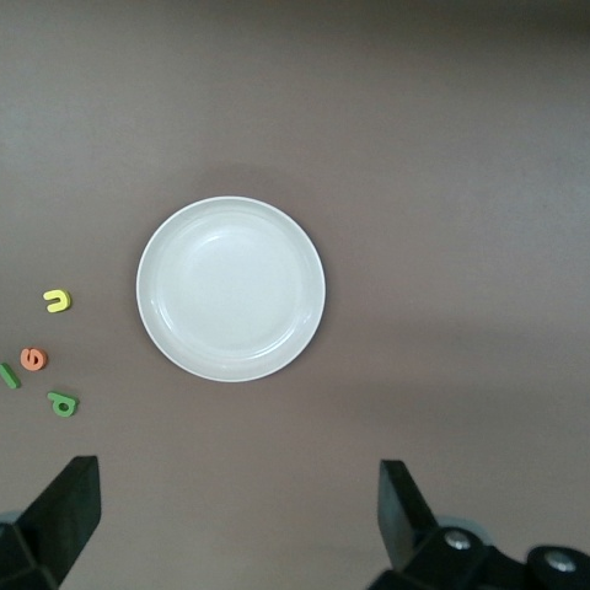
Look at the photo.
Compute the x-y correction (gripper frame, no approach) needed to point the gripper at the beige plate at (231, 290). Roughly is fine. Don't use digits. Left by three centimetres / up by two centimetres
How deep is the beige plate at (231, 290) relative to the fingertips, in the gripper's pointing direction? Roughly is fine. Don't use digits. Thirty-six centimetres
